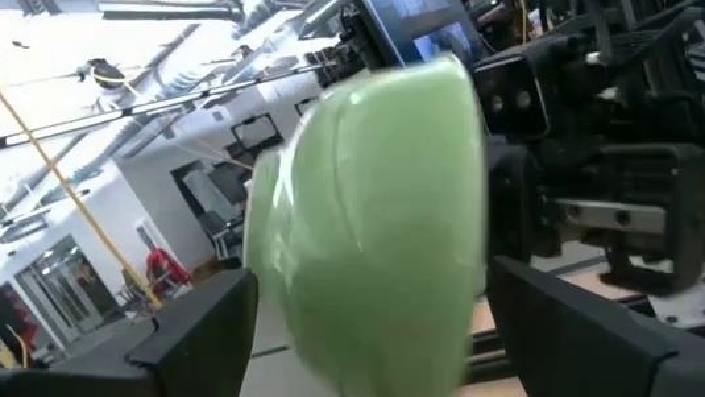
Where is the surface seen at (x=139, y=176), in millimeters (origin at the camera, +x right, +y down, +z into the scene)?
(-2699, -283, 5227)

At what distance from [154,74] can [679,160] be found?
5.367 m

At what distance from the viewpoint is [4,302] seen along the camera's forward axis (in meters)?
1.867

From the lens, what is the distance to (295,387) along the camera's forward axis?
249.6 centimetres

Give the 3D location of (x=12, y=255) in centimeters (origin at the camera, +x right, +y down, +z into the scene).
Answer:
(-386.5, 64.5, 458.8)

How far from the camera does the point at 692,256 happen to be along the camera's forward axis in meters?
0.161

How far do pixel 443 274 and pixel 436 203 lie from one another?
1.6cm

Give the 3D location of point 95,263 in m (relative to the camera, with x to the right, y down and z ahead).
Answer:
(-3.170, 0.797, 5.057)

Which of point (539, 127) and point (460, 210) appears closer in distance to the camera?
point (460, 210)

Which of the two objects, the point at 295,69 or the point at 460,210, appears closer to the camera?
the point at 460,210

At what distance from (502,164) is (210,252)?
563.4 centimetres

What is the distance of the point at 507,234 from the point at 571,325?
13.3cm

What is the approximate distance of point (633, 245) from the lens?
0.178 m

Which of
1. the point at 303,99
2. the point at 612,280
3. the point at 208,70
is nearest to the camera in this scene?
the point at 612,280

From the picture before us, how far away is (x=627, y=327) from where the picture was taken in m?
0.069

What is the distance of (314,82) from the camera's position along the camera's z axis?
573.5 centimetres

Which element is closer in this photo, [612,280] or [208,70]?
[612,280]

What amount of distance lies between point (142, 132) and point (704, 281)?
223.75 inches

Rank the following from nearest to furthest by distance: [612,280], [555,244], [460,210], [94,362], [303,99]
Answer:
1. [94,362]
2. [460,210]
3. [612,280]
4. [555,244]
5. [303,99]

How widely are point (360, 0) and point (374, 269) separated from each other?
773 millimetres

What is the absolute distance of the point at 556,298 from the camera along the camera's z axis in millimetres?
81

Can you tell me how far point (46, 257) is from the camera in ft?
15.629

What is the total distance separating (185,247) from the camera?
17.519ft
